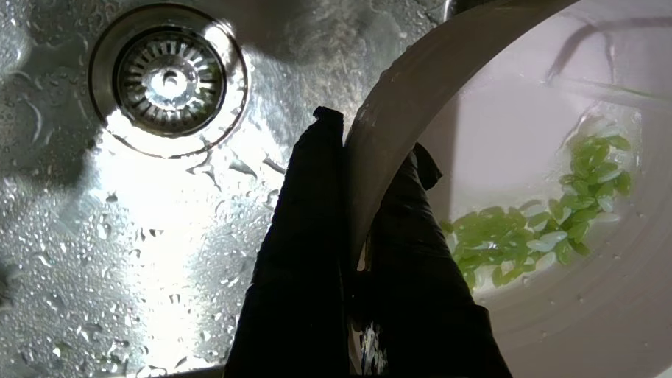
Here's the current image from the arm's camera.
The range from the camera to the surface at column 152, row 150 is 15.2 inches.
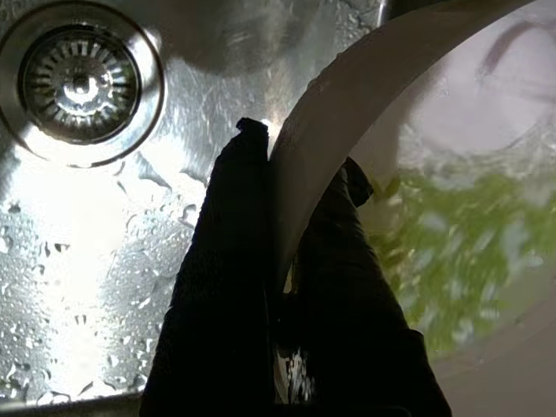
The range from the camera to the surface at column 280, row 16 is 15.8 inches.
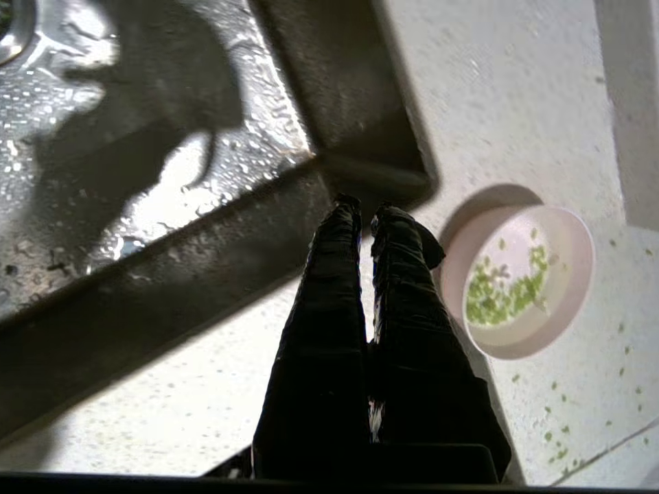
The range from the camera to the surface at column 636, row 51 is 12.5 inches.
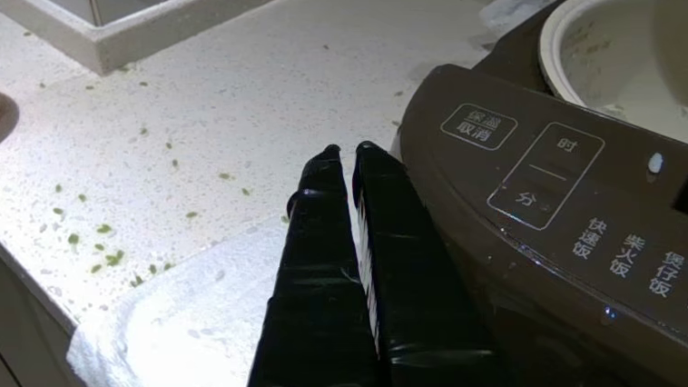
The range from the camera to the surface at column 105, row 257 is 15.7 inches.
